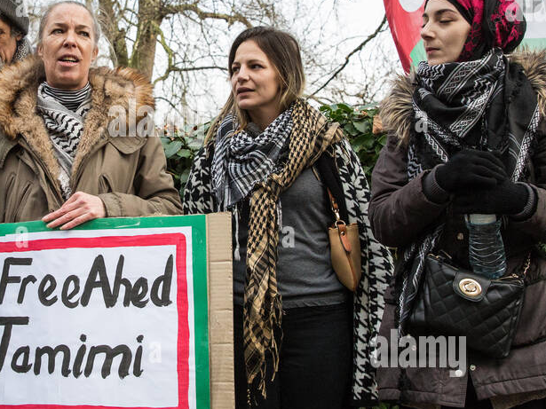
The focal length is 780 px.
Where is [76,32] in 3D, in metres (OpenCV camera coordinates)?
(-0.76, -0.67, 2.93)

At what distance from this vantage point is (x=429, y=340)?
2768 mm

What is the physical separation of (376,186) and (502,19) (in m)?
0.73

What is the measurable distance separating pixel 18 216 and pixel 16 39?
122 centimetres

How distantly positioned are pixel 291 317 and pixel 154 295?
26.3 inches

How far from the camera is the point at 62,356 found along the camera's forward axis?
2.47m

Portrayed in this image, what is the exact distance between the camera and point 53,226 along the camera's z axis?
2.52 m

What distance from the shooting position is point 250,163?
299cm

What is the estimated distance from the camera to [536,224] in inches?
104

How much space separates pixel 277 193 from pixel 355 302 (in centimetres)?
51

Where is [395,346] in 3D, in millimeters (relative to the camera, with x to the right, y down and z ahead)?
(412, 486, 2803)

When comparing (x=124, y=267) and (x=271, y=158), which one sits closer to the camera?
(x=124, y=267)

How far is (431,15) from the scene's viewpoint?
9.47 feet

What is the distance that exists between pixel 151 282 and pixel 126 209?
0.33 m

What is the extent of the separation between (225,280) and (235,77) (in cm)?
98

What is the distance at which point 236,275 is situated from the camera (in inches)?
117

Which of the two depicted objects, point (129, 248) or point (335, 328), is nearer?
point (129, 248)

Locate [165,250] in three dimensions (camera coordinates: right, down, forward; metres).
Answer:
(-0.34, 0.15, 2.49)

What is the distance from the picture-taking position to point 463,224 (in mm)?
2784

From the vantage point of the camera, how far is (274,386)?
2921mm

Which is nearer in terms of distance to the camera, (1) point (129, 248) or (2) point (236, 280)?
(1) point (129, 248)
